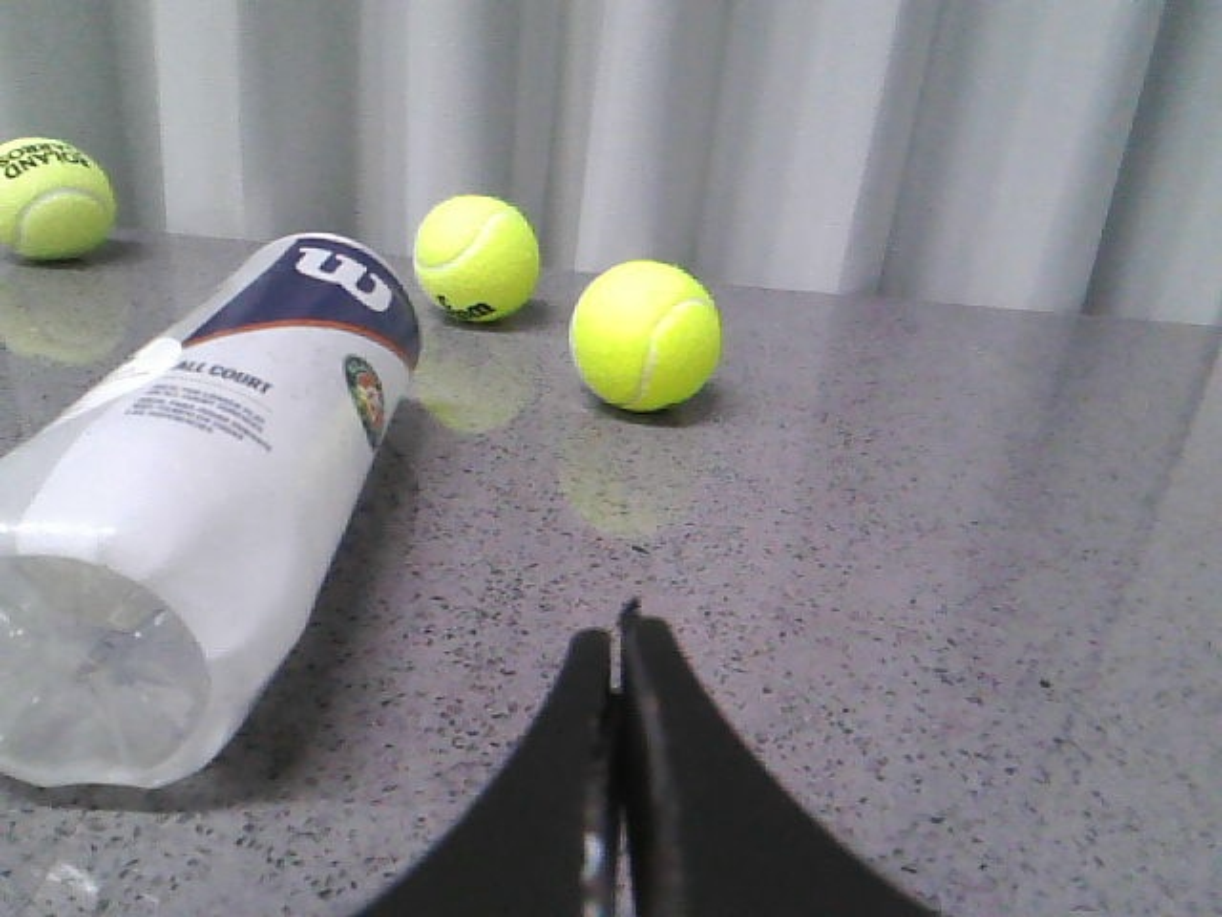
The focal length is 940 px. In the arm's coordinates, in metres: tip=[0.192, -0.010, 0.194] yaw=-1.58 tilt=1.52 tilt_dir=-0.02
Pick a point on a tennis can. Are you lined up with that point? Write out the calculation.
Tennis can: at (201, 507)
Spot straight below the gripper: below the picture
Error right in the picture ≈ -0.086 m
Error up in the picture ≈ 0.080 m
Picture right, in the arm's axes = (cos(yaw), sin(yaw)) = (cos(-1.58), sin(-1.58)) = (-0.009, -1.000)
Picture up, in the arm's axes = (-sin(yaw), cos(yaw)) = (1.000, -0.009)
Move = error right × picture right + error up × picture up = -0.086 × (-0.009, -1.000) + 0.080 × (1.000, -0.009) = (0.081, 0.085) m
Goal = tip + move = (0.192, -0.010) + (0.081, 0.085) = (0.273, 0.075) m
Distance to move = √(0.081² + 0.085²) = 0.117 m
Lined up (within 0.02 m)? 0.117 ≥ 0.02, so no
